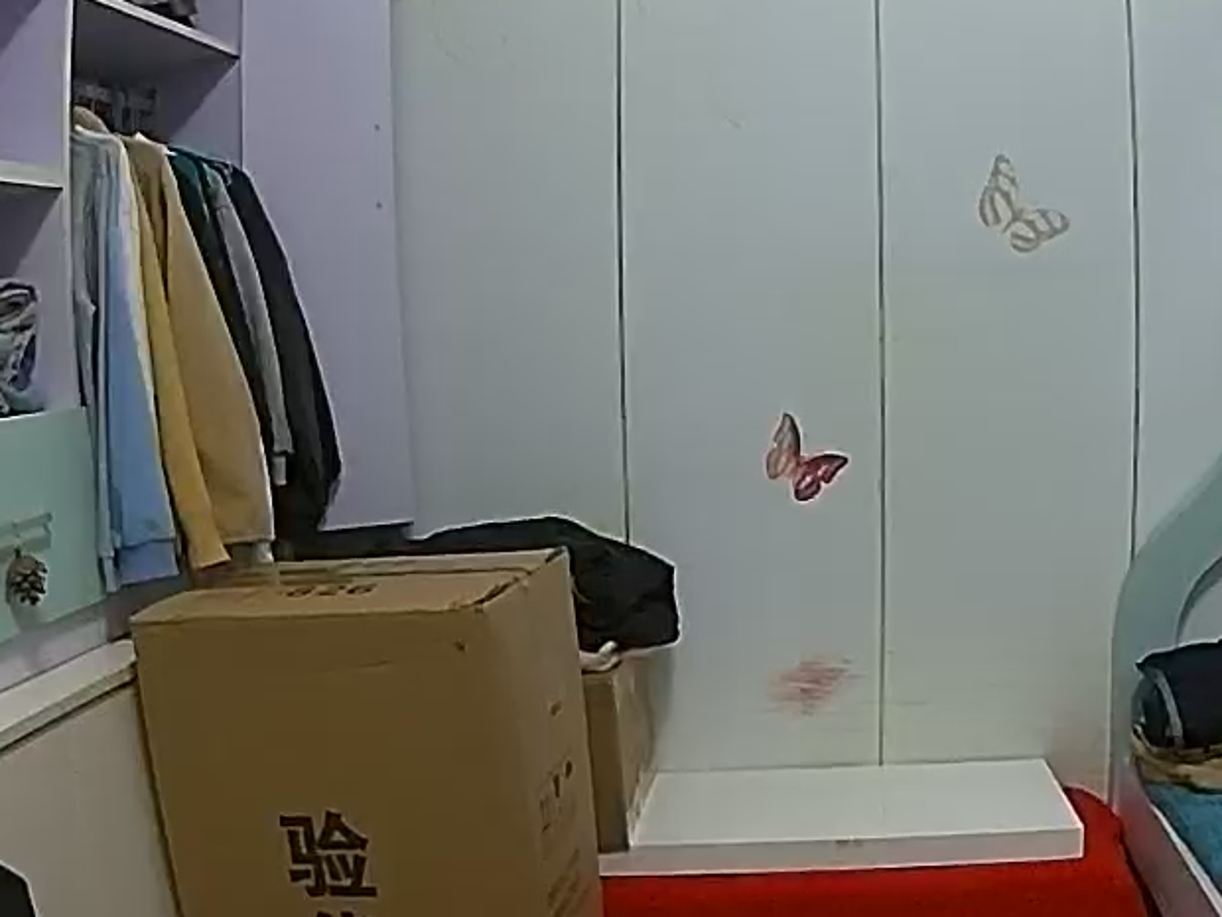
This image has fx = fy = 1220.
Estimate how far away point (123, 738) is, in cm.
121.0
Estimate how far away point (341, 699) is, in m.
1.190
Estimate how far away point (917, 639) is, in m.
1.901
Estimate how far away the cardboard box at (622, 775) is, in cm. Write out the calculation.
True span ≈ 27.5 cm
Endpoints: (622, 651), (622, 848)
Span in the image = 848 - 651 = 197 px
Depth = focal length * true span / span in the image = 1220 * 27.5 / 197 = 170.3 cm
